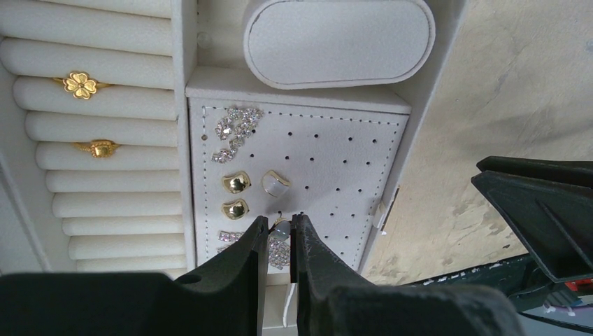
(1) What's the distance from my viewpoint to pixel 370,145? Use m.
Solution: 0.142 m
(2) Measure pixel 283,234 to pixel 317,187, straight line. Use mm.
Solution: 30 mm
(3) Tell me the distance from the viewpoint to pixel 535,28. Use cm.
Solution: 20.8 cm
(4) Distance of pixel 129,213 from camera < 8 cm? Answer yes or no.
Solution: No
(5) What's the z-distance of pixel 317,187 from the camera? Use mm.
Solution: 152 mm
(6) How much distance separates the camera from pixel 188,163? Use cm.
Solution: 13.5 cm
